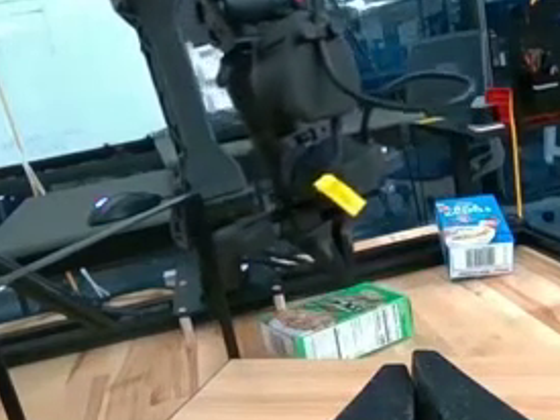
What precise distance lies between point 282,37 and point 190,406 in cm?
26.8

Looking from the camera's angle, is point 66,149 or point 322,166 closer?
point 322,166

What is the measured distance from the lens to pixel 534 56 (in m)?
2.287

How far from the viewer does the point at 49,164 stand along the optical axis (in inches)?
135.91

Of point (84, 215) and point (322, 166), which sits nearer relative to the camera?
point (322, 166)

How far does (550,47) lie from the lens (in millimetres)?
2296

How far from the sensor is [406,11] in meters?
3.559

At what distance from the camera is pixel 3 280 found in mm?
697

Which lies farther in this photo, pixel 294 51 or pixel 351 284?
pixel 351 284

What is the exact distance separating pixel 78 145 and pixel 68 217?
90.81 inches

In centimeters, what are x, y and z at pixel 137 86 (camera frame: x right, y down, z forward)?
(-68.2, -59.2, 340.0)

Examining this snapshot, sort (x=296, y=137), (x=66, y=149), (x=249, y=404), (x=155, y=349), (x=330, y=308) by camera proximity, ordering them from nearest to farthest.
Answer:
(x=249, y=404), (x=296, y=137), (x=330, y=308), (x=155, y=349), (x=66, y=149)

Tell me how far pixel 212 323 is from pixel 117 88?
284.5cm

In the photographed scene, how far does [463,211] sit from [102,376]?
42.3cm

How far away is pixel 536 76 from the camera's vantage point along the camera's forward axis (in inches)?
90.60

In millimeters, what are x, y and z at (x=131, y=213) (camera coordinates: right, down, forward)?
(-239, 7, 1122)

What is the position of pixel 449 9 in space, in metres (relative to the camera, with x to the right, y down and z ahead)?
(0.902, -1.059, 3.553)

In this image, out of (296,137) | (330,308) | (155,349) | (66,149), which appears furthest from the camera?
(66,149)

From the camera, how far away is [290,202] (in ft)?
1.799

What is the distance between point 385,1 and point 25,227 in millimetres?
2762

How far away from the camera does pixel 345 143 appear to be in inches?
20.54

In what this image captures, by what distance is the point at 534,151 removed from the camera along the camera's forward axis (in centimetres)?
342.3

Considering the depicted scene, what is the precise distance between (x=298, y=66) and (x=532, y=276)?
35.6 centimetres
